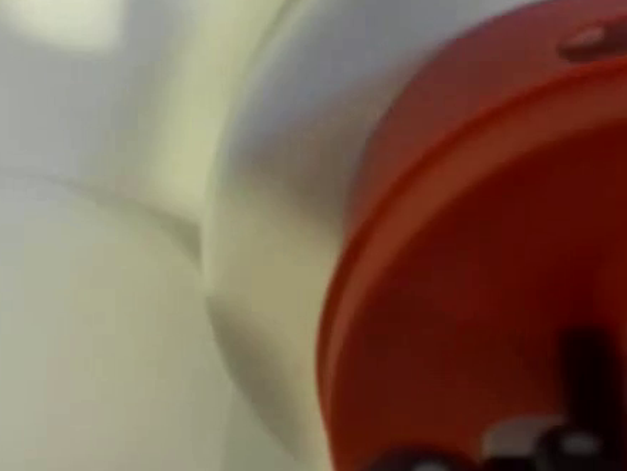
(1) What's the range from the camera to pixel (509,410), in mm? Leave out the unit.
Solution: 168
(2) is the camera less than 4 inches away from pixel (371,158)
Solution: no
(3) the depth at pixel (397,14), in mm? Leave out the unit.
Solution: 215
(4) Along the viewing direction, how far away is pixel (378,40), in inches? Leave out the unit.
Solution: 8.6
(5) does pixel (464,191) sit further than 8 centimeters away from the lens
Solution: yes
